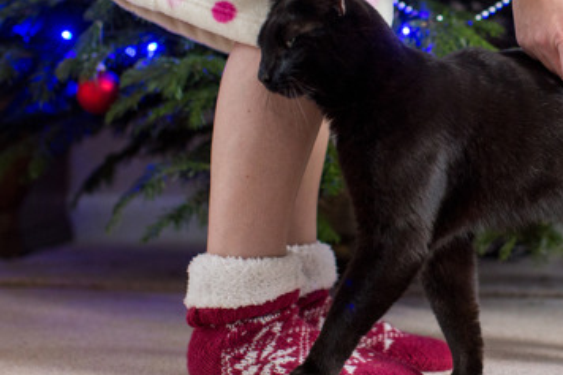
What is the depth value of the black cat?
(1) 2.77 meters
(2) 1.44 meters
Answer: (2) 1.44 meters
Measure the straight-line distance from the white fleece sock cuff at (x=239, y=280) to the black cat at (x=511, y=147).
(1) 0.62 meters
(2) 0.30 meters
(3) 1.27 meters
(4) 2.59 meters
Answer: (2) 0.30 meters
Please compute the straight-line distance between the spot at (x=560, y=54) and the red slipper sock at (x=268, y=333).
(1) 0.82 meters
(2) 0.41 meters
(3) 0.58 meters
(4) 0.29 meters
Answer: (2) 0.41 meters
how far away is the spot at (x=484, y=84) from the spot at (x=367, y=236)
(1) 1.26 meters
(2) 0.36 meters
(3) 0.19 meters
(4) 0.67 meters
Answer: (3) 0.19 meters
